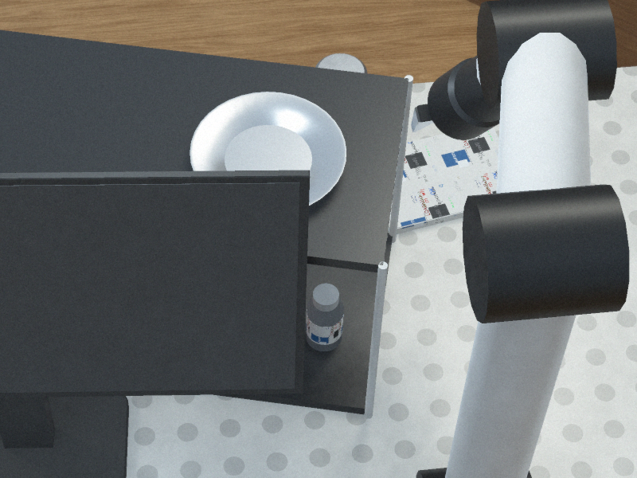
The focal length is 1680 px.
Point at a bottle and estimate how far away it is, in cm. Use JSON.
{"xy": [324, 318], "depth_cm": 191.8}
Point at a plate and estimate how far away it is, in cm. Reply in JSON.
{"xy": [271, 139], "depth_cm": 177.7}
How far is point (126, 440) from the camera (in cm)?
190.1
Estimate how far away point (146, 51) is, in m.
1.851
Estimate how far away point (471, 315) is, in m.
2.023
